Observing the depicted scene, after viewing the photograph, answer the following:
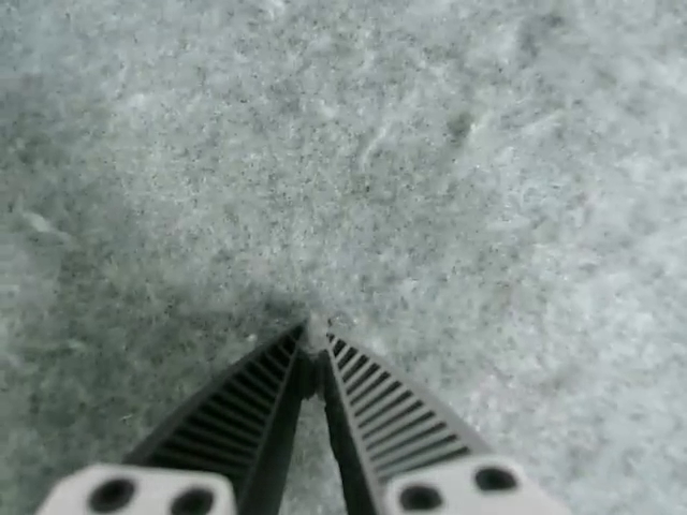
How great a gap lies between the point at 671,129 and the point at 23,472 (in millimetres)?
199

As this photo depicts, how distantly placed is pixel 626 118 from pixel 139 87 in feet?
0.443

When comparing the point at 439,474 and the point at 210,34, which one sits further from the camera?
the point at 210,34

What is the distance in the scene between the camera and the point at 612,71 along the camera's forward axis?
132mm

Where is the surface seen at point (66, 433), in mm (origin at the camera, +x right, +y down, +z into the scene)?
(-75, 48, 132)

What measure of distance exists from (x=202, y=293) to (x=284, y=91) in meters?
0.061

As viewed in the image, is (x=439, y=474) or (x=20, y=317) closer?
(x=439, y=474)

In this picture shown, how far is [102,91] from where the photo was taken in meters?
0.139

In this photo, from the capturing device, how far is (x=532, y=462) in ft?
0.409

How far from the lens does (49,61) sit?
14.1 cm

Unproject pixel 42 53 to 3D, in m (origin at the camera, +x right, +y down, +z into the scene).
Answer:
(-0.088, -0.060, 0.141)

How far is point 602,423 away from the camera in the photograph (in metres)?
0.125

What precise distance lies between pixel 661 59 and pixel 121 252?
0.157 m

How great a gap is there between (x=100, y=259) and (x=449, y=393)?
10.2cm

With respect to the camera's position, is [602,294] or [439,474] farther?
[602,294]

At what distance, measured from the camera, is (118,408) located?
0.132 meters

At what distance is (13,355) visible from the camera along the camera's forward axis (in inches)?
5.28

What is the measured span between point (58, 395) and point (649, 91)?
0.593ft

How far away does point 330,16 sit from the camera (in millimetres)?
137

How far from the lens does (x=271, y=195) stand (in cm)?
13.4

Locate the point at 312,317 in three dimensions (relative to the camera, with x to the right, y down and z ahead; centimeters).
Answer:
(-0.8, 1.6, 13.1)
